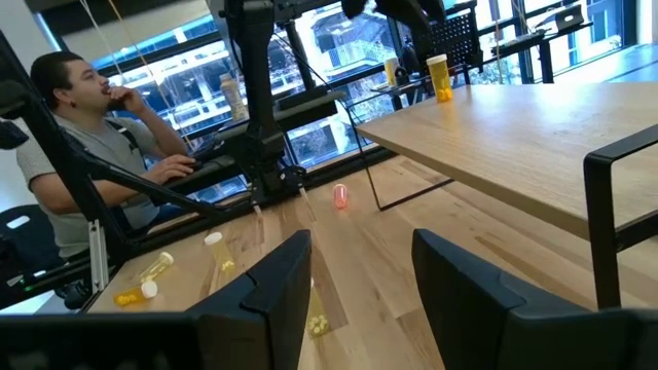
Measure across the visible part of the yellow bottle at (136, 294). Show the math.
Physical span ~ 7.2 cm
Endpoints: (116, 303), (156, 286)
Span in pixels = sqrt((156 - 116)**2 + (303 - 286)**2) = 43 px
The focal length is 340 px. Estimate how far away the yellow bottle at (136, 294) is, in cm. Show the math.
Distance = focal length * physical span / span in pixels = 340 * 7.2 / 43 = 56.9 cm
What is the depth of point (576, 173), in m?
0.19
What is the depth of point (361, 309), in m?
0.36
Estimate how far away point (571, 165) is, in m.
0.20
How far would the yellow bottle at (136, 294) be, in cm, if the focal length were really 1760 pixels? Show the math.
Distance = focal length * physical span / span in pixels = 1760 * 7.2 / 43 = 294.7 cm
